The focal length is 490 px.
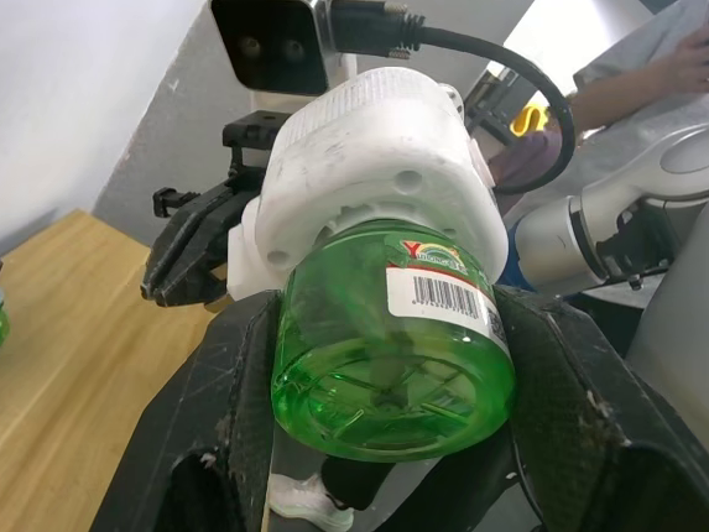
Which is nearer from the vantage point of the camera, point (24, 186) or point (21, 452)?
point (21, 452)

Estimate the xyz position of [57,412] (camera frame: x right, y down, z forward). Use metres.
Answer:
(-0.203, 0.100, 0.327)

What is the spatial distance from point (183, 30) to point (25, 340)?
1.246ft

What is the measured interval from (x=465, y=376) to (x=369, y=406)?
1.7cm

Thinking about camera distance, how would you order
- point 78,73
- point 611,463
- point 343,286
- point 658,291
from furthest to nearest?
1. point 78,73
2. point 658,291
3. point 343,286
4. point 611,463

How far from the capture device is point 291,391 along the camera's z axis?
0.079 m

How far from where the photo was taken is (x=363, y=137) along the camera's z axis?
0.335ft

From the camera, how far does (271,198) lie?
106 mm

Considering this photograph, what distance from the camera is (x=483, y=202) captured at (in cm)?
10.5

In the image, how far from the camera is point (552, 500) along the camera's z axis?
7.3cm

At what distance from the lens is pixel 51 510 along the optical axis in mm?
279

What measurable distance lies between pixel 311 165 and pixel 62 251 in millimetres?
442

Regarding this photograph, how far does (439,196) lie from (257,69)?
0.373ft

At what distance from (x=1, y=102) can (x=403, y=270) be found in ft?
1.124

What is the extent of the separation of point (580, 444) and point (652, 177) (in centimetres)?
27.5

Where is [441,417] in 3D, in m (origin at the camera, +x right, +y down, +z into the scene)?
(0.015, 0.027, 0.086)

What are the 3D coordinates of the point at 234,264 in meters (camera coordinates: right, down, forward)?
(-0.034, -0.001, 0.136)

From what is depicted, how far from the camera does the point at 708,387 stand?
0.213 m

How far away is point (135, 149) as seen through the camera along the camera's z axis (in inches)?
23.89

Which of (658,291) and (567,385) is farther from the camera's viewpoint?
(658,291)

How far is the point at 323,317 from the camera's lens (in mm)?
79

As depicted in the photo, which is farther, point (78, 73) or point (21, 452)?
point (78, 73)

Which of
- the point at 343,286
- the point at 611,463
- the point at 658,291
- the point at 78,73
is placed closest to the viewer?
the point at 611,463
